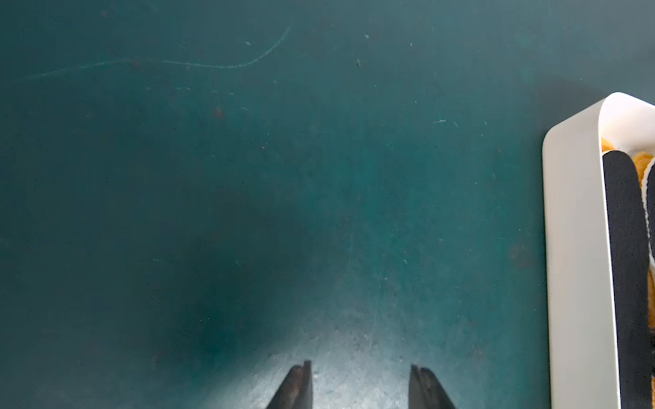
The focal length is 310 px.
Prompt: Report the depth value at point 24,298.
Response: about 11.4 centimetres

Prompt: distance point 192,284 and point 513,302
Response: about 17.2 centimetres

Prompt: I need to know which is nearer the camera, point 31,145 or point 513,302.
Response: point 31,145

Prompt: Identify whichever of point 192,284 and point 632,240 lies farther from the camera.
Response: point 632,240

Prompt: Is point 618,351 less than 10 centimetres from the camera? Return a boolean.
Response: false

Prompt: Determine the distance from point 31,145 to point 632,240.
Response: about 30.5 centimetres

